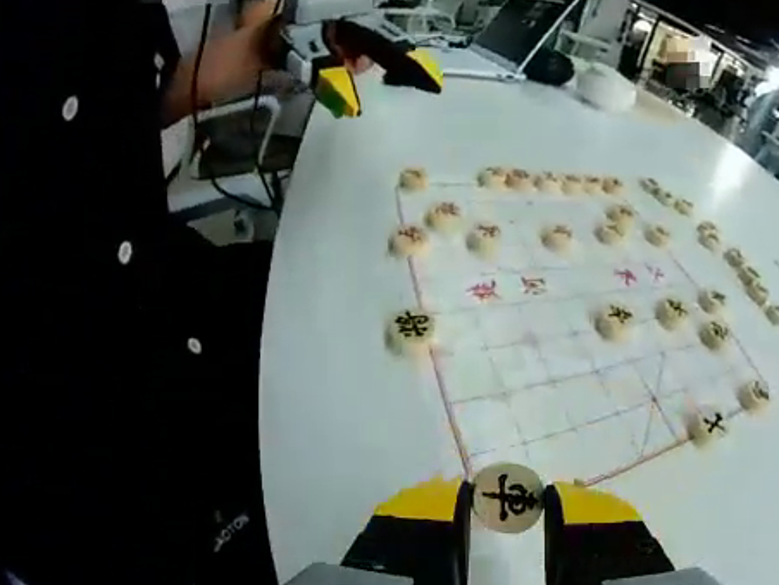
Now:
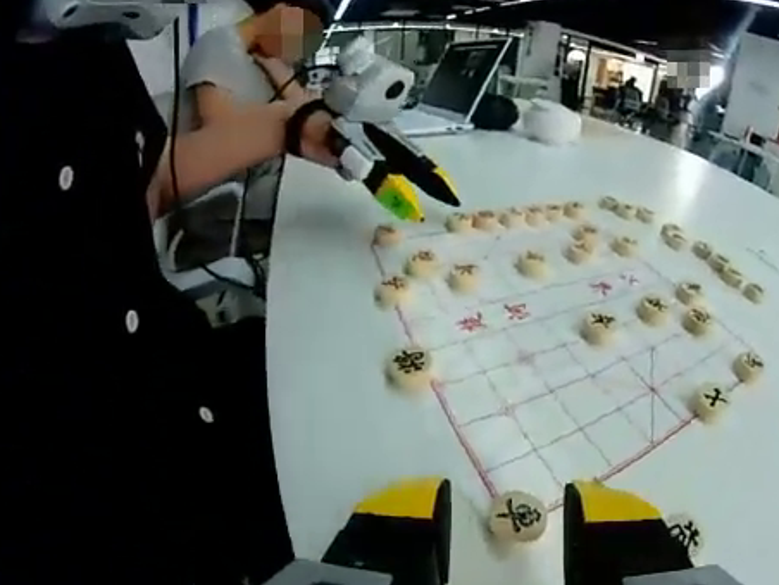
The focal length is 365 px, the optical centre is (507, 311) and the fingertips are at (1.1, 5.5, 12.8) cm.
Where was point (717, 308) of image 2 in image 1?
[737, 324]
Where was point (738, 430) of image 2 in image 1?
[732, 457]
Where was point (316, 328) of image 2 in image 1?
[322, 272]
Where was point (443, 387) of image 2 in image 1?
[442, 358]
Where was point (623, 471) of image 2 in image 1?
[608, 480]
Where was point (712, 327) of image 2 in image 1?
[728, 344]
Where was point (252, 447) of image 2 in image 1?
[238, 388]
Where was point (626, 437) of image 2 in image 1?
[618, 445]
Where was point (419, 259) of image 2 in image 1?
[442, 211]
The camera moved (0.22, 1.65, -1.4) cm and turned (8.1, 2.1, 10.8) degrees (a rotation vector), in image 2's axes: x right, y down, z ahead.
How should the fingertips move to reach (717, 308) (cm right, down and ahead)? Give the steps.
Match in image 1: (737, 324)
Lens distortion: too large to triangulate
Estimated depth ≈ 30.6 cm
Right of the camera ≈ 20.0 cm
Down from the camera ≈ -0.3 cm
Offset = (right, down, depth) − fingertips = (20.0, -0.3, 30.6) − (1.1, 5.5, 12.8) = (18.9, -5.8, 17.8) cm
Would closing now pinch that exact spot? no
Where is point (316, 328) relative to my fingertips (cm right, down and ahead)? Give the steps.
Match in image 1: (322, 272)
Lens distortion: too large to triangulate
Estimated depth ≈ 23.3 cm
Right of the camera ≈ -13.5 cm
Down from the camera ≈ 1.2 cm
Offset = (right, down, depth) − fingertips = (-13.5, 1.2, 23.3) − (1.1, 5.5, 12.8) = (-14.6, -4.3, 10.5) cm
Would closing now pinch that exact spot? no
